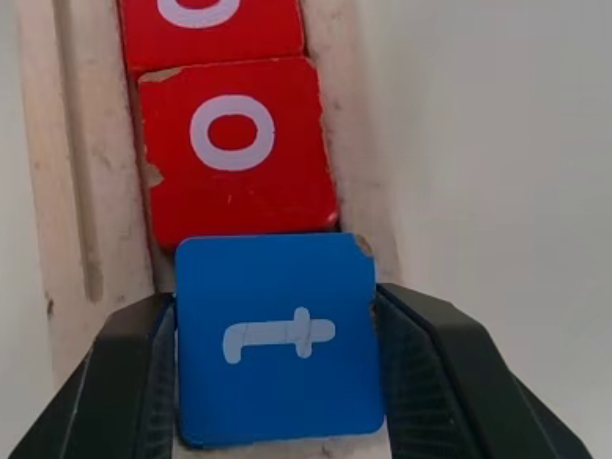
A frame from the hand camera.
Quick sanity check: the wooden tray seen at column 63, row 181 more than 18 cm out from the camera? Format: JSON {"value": false}
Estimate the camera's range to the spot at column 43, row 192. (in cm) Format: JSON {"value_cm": 10.3}
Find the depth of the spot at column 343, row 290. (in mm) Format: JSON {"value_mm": 95}
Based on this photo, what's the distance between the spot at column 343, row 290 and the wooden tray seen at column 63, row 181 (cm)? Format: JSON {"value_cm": 5.1}
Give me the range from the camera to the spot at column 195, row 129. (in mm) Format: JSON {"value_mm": 105}
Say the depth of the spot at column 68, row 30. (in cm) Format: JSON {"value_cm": 10.9}
